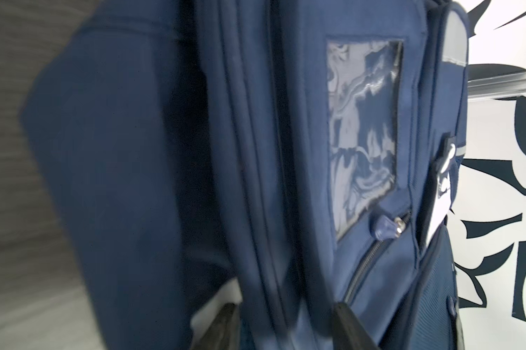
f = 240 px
Ignoring sideways offset, the backpack at (243, 121) is ahead of the fingertips along the gripper's axis by 0.9 cm.
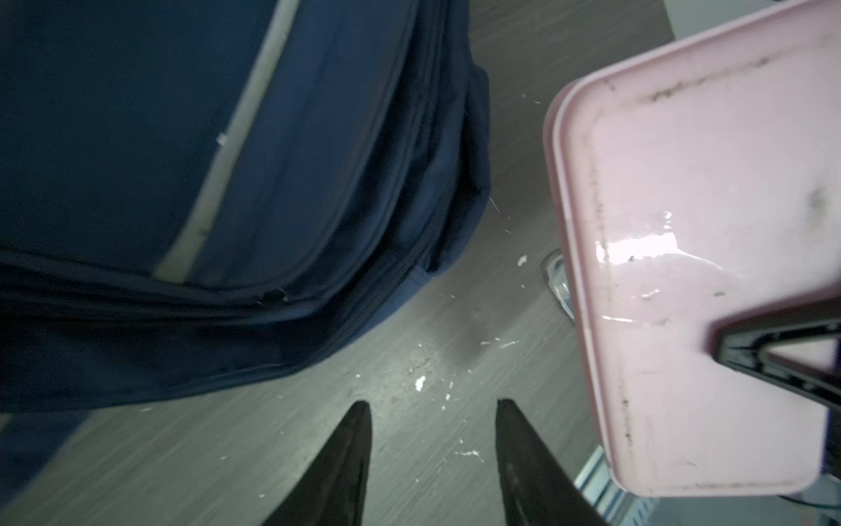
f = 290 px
Ignoring sideways offset, the grey reflective strip at (173, 269) is ahead of the fingertips along the gripper's axis by 3.9 cm.
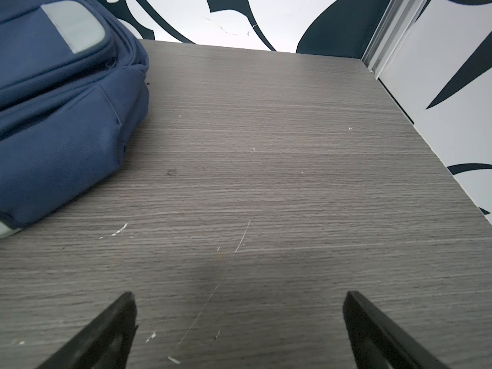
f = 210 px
Ignoring sideways offset, the backpack at (49, 65) is ahead of the fingertips along the gripper's axis by 10.5 cm.
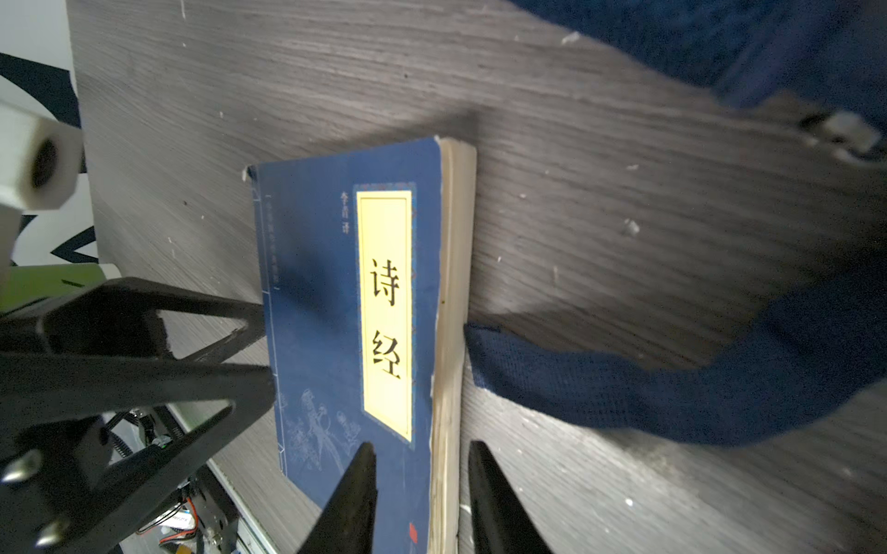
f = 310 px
Ignoring sideways offset, the book at (365, 220) is ahead of the fingertips along the gripper's axis by 5.2 cm.
